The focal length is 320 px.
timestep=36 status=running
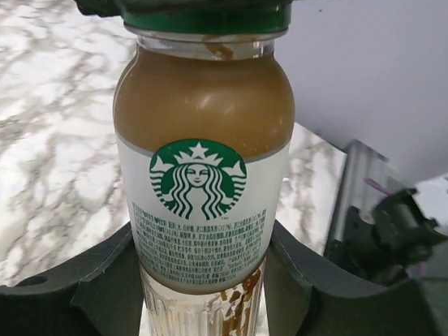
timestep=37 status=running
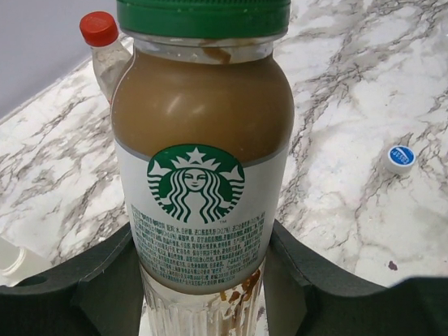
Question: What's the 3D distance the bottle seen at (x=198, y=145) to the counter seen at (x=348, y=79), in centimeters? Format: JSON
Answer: {"value_cm": 43.3}

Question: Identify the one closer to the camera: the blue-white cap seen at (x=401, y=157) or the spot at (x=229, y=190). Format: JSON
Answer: {"value": "spot at (x=229, y=190)"}

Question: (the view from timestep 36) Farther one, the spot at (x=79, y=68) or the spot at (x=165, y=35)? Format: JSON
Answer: {"value": "spot at (x=79, y=68)"}

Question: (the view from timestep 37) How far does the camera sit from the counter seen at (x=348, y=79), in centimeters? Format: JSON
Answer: {"value_cm": 45.2}

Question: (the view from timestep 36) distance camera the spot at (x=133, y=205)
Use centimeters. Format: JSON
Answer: {"value_cm": 9.6}

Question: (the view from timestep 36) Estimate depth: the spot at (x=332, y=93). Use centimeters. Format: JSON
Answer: {"value_cm": 68.1}

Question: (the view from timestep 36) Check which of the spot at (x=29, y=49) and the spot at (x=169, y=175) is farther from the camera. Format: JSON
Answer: {"value": "spot at (x=29, y=49)"}

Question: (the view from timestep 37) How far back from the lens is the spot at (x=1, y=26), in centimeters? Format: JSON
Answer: {"value_cm": 48.0}

